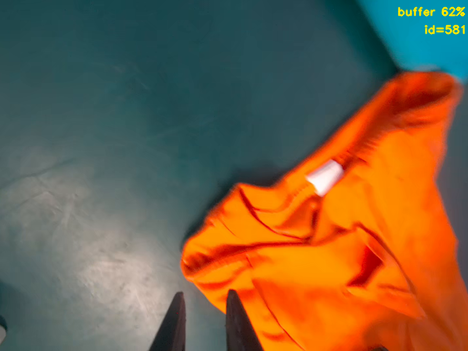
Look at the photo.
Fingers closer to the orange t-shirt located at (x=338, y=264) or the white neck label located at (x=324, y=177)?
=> The white neck label — that one's closer.
